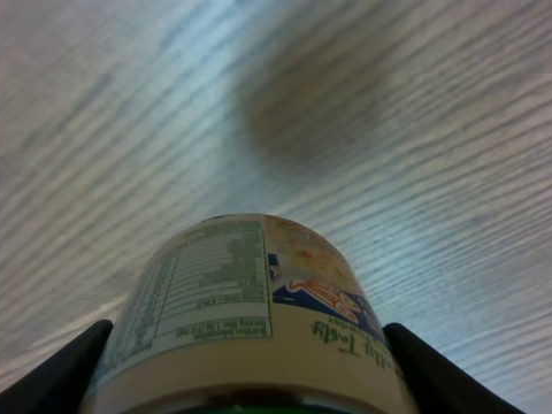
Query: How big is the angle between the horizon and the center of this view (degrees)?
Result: 64
